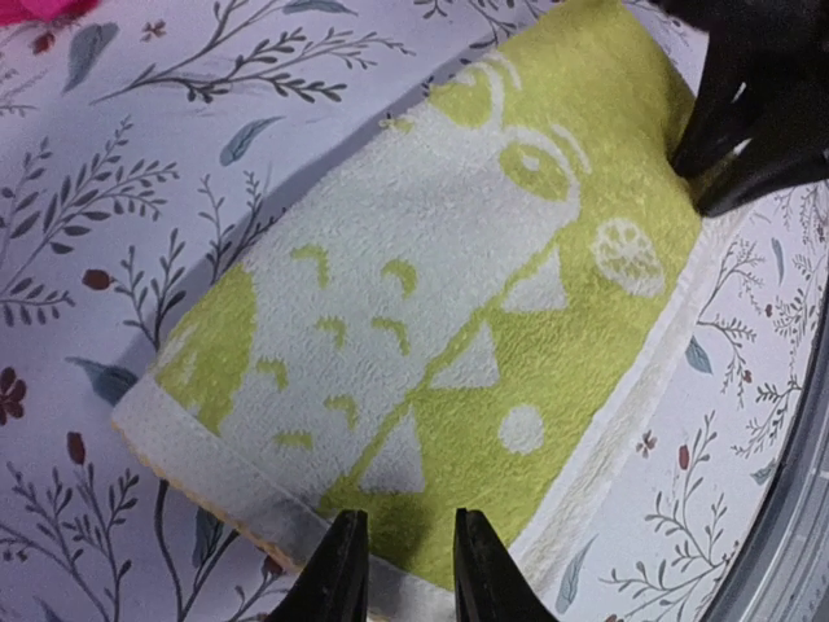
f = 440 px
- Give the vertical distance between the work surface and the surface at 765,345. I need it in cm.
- The surface at 765,345 is 0.0 cm above the work surface.
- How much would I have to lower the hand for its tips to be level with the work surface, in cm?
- The tool tip's height over the work surface is 2.7 cm.
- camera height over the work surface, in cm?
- The camera is 12.4 cm above the work surface.
